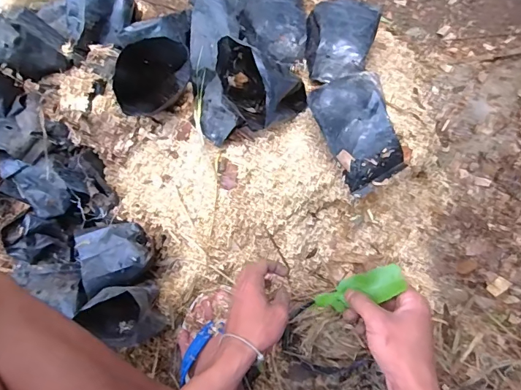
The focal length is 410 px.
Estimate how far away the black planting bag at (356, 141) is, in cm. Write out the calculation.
Endpoints: (334, 79), (383, 181)
True span: about 16.8 cm
Span in the image = sqrt((383 - 334)^2 + (181 - 79)^2) = 113 px
Depth = focal length * true span / span in the image = 410 * 16.8 / 113 = 61.0 cm
